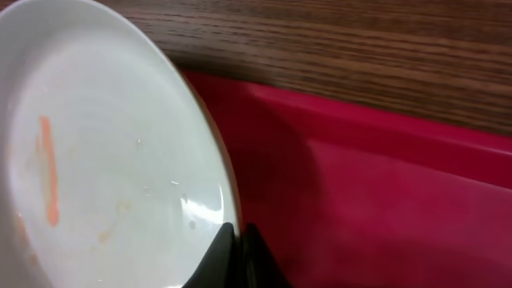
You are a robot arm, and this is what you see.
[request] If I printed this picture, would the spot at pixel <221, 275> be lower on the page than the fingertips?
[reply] Yes.
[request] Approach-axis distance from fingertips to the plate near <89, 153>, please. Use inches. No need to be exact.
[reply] About 2 inches.
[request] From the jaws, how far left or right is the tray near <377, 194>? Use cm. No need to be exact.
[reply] 5 centimeters right.
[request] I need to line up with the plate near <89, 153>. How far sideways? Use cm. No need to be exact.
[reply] 7 centimeters left.
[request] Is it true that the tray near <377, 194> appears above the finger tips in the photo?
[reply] Yes.
